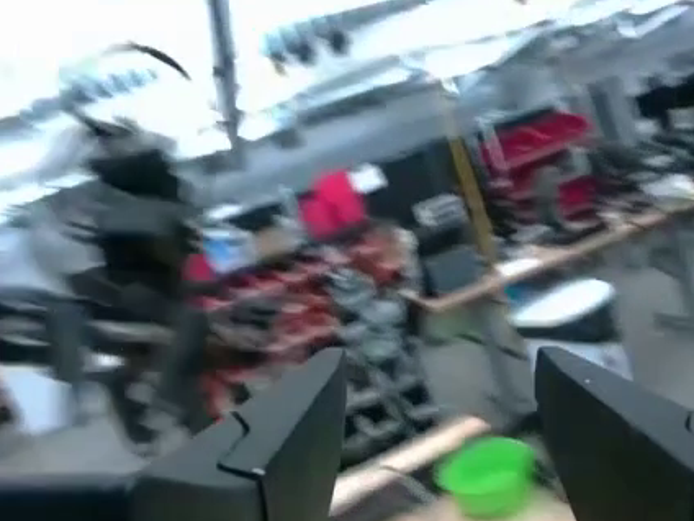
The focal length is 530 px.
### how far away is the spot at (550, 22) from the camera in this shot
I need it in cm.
Approx. 452 cm

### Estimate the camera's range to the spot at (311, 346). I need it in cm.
Approx. 229 cm

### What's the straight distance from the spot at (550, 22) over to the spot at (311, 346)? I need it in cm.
Approx. 382 cm

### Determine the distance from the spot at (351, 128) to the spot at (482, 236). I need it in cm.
Approx. 262 cm

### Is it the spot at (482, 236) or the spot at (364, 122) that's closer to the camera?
The spot at (482, 236)

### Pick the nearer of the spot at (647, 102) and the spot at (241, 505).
The spot at (241, 505)

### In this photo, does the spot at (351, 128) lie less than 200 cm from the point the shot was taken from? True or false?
False

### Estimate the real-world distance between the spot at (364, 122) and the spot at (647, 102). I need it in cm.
Approx. 257 cm

